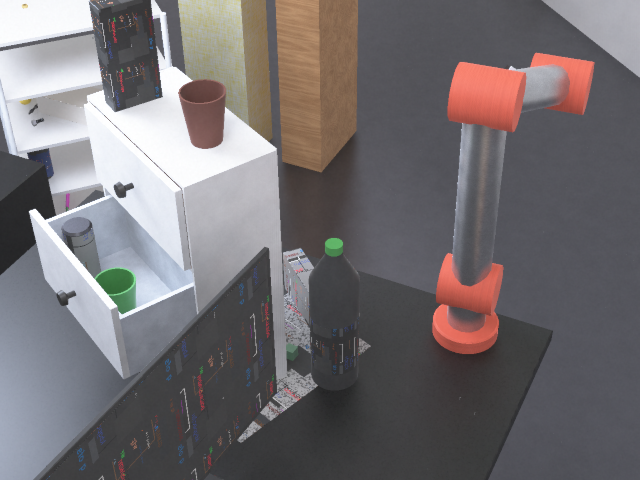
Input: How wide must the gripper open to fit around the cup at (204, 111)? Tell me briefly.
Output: The cup at (204, 111) has a width of 0.06 m.
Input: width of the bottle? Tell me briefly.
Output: The bottle measures 0.09 m across.
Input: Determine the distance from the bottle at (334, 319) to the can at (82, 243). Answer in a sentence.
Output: The segment joining the bottle at (334, 319) and the can at (82, 243) has a length of 0.45 m.
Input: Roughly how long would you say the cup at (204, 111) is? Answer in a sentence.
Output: The physical length of the cup at (204, 111) comes to roughly 0.11 m.
